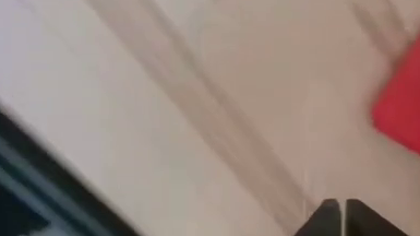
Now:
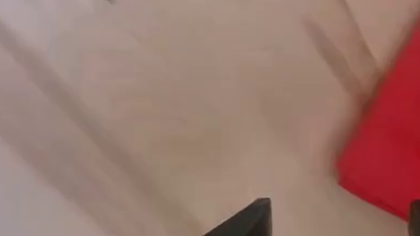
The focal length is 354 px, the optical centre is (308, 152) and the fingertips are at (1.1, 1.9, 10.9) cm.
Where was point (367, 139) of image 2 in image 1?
[397, 92]
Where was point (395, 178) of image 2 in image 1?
[419, 124]
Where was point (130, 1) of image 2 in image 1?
out of view
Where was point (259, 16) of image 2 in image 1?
[317, 1]
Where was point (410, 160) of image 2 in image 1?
out of view
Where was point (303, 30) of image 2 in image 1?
[348, 9]
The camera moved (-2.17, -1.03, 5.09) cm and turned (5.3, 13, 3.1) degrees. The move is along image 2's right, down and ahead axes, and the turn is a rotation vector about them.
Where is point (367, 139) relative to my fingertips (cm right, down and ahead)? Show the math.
Same point in image 1: (397, 92)
Lens distortion: small
Corrected for the turn = (397, 92) rotated by (-5.3, -13, -3.1) degrees = (312, 124)
Parallax in x = 312 − 367 = -55 px
Pixels from centre = 312 − 308 = 4 px
Depth = (focal length × move right − pixels from centre × move ahead) / parallax = (354 × (-2.17) − 4 × 5.09) / (-55) = (-768.18 − 20.36) / (-55) = -788.54 / (-55) = 14.3 cm
Right of the camera = (x − centre x) × depth / focal length = (367 − 308) × 14.3 / 354 = 2.4 cm
Down from the camera = (y − centre y) × depth / focal length = (139 − 152) × 14.3 / 354 = -0.5 cm
Offset = (right, down, depth) − fingertips = (2.4, -0.5, 14.3) − (1.1, 1.9, 10.9) = (1.3, -2.4, 3.4) cm
Is that point where the fingertips would close? no
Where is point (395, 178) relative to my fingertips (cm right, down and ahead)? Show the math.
Same point in image 1: (419, 124)
Lens distortion: small
Corrected for the turn = (419, 124) rotated by (-5.3, -13, -3.1) degrees = (334, 154)
Parallax in x = 334 − 395 = -61 px
Pixels from centre = 334 − 308 = 26 px
Depth = (focal length × move right − pixels from centre × move ahead) / parallax = (354 × (-2.17) − 26 × 5.09) / (-61) = (-768.18 − 132.34) / (-61) = -900.52 / (-61) = 14.8 cm
Right of the camera = (x − centre x) × depth / focal length = (395 − 308) × 14.8 / 354 = 3.6 cm
Down from the camera = (y − centre y) × depth / focal length = (178 − 152) × 14.8 / 354 = 1.1 cm
Offset = (right, down, depth) − fingertips = (3.6, 1.1, 14.8) − (1.1, 1.9, 10.9) = (2.5, -0.8, 3.9) cm
Is that point where the fingertips would close? no
